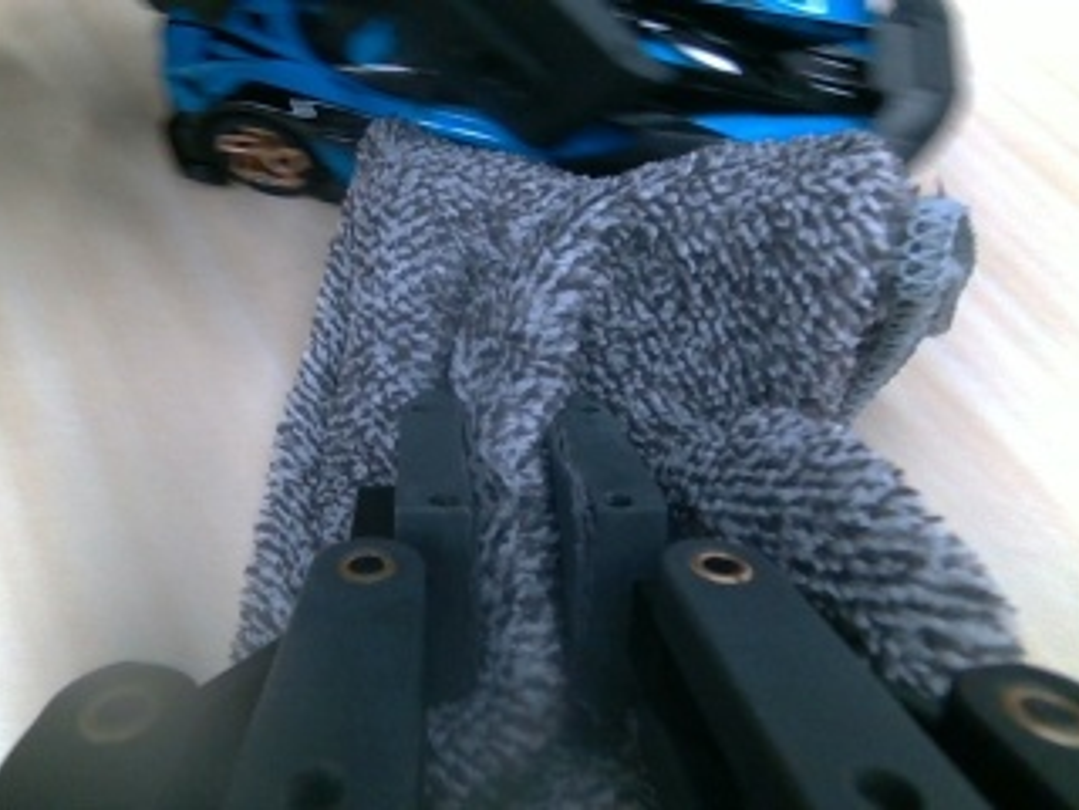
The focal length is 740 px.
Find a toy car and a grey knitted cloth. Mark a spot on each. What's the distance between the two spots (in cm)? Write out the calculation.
Toy car: at (595, 86), depth ≈ 11.3 cm
Grey knitted cloth: at (716, 288), depth ≈ 9.5 cm
Gap across the image ≈ 3.6 cm
Depth gap = 11.3 - 9.5 = 1.8 cm
Distance = √(gap across the image² + depth gap²) = √(3.6² + 1.8²) = 4.0 cm
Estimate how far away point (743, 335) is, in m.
0.094
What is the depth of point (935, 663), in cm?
6.1
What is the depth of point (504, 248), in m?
0.110
